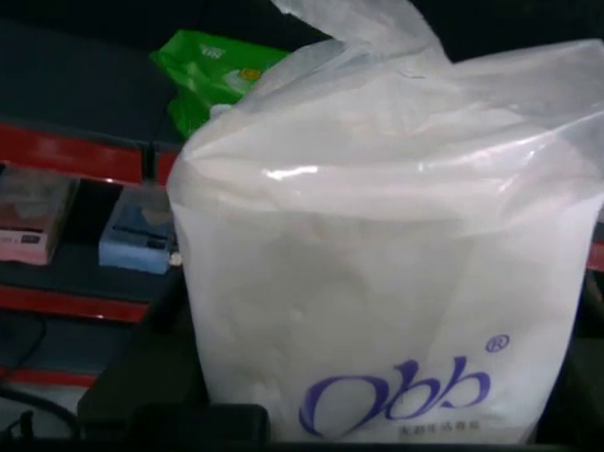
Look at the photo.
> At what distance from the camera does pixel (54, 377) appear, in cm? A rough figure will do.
about 100 centimeters
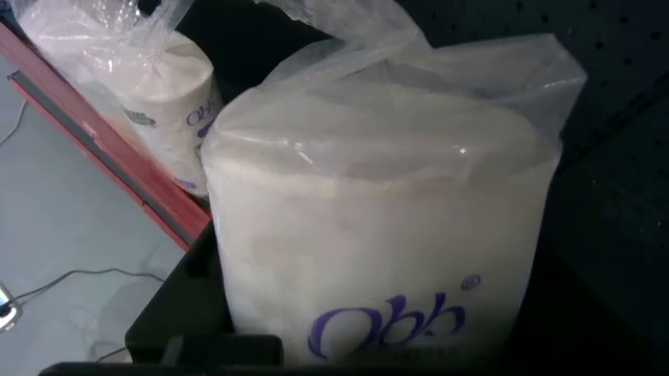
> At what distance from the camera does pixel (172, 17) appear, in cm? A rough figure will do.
about 25 centimeters
